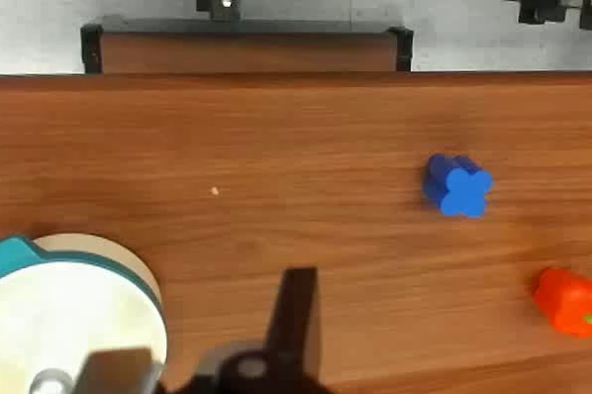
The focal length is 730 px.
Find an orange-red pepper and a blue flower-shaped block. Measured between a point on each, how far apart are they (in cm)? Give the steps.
Orange-red pepper: at (573, 301), depth ≈ 57.0 cm
Blue flower-shaped block: at (457, 185), depth ≈ 51.6 cm
Difference across the image ≈ 13.1 cm
Depth difference = 57.0 − 51.6 = 5.4 cm
Distance = √(difference across the image² + depth difference²) = √(13.1² + 5.4²) = 14.2 cm
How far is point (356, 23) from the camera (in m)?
1.239
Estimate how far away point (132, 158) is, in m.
0.492
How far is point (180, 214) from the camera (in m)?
0.515
